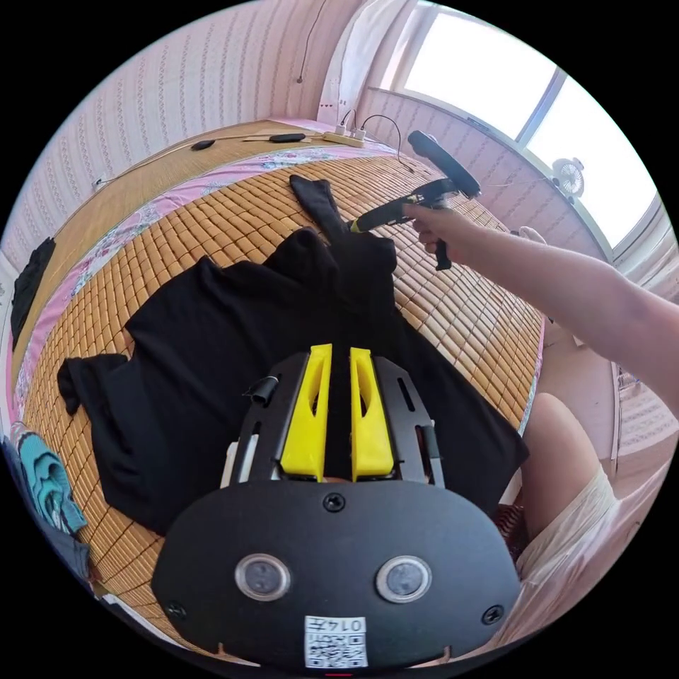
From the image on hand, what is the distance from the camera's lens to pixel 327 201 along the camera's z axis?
1.343 ft
